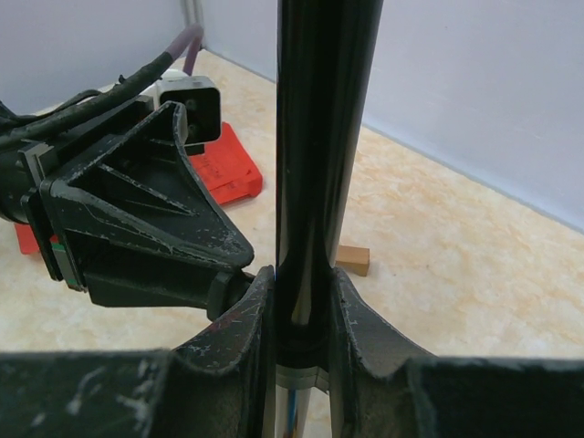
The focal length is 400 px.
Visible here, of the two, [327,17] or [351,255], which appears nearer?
[327,17]

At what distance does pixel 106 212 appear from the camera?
0.516ft

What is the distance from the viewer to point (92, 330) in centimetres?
41.7

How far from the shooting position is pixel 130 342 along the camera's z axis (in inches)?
16.06

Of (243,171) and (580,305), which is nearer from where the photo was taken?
(580,305)

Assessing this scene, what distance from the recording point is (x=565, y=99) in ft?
1.629

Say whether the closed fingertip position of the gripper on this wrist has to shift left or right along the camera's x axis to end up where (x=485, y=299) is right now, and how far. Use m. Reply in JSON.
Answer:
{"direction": "right", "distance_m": 0.225}

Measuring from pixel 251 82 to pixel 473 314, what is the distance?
1.933 feet

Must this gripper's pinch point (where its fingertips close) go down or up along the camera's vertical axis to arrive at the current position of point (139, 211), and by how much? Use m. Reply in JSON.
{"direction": "up", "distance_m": 0.025}

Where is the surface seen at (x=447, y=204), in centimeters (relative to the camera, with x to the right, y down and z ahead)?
(22.9, -2.1, 56.6)

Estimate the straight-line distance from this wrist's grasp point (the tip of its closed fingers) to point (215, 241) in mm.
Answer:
43

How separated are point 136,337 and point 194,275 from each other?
0.904ft

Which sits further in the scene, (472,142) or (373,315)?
(472,142)

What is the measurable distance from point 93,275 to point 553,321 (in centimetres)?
47.5

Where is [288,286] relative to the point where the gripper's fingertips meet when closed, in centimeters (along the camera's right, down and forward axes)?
(-0.6, -0.1, -3.0)

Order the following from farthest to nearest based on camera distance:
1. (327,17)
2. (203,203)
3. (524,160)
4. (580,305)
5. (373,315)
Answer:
(524,160) → (580,305) → (203,203) → (373,315) → (327,17)

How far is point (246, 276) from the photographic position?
16.9cm

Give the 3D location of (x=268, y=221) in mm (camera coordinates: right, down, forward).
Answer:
(-30, 3, 531)

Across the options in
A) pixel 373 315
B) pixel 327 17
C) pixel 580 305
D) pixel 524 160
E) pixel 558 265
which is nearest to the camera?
pixel 327 17

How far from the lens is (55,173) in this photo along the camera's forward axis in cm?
16.4

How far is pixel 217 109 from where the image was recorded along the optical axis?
282 mm

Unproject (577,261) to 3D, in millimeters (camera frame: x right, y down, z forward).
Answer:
(380, 57, 498)

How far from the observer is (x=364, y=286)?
0.464 meters

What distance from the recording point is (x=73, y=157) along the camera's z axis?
0.583ft

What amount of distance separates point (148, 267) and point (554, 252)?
0.529 m

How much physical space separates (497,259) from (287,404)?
0.443 metres

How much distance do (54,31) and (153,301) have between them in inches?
28.20
